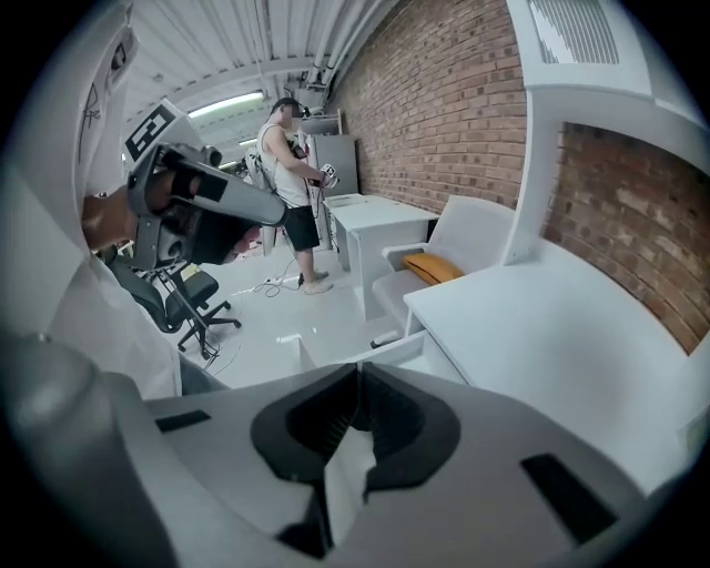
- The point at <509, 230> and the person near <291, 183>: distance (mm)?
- ~1310 mm.
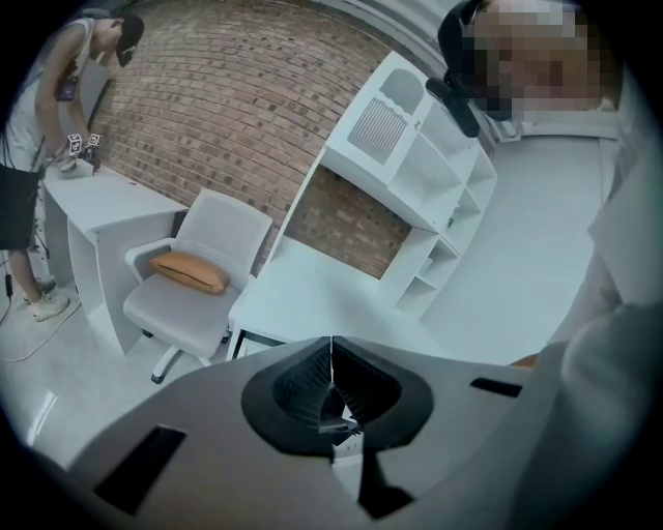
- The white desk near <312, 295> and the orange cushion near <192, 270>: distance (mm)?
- ~584 mm.
